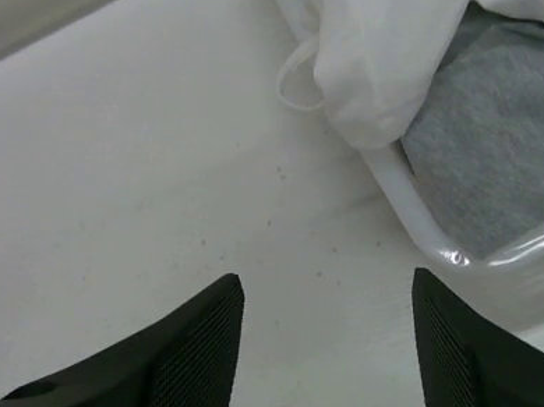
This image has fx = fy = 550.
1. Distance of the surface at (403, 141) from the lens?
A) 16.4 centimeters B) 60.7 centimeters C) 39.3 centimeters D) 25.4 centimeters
D
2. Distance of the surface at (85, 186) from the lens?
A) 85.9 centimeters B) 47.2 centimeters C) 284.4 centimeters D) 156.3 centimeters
B
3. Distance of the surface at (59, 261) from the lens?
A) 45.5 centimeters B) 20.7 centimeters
A
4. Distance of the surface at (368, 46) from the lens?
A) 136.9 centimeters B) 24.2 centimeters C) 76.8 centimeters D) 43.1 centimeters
B
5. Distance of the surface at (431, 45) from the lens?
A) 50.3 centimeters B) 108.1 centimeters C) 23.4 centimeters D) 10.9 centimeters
C
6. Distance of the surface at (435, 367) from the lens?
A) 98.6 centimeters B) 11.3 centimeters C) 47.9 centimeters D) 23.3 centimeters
B
